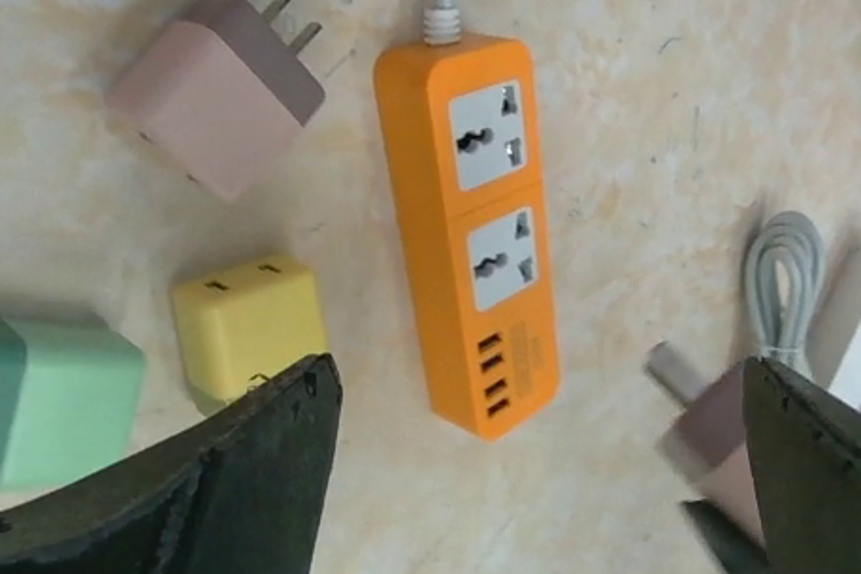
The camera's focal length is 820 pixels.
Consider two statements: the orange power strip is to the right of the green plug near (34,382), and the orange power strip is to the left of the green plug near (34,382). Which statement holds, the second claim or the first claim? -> The first claim
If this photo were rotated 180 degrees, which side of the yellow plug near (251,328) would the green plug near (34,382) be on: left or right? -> Right
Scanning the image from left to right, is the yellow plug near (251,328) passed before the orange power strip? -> Yes
